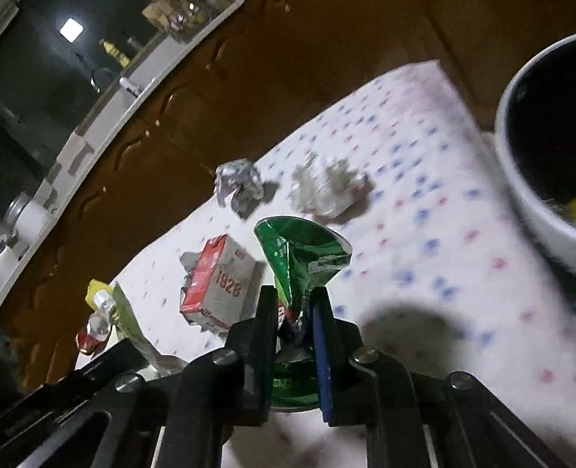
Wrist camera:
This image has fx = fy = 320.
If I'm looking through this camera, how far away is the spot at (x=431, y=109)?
10.8 inches
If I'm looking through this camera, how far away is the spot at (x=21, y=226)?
53.8 inches
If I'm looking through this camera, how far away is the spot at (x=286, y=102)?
59.0 inches
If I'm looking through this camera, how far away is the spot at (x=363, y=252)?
9.1 inches
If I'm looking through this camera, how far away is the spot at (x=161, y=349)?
14.4 inches
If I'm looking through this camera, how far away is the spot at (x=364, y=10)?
28.3 inches
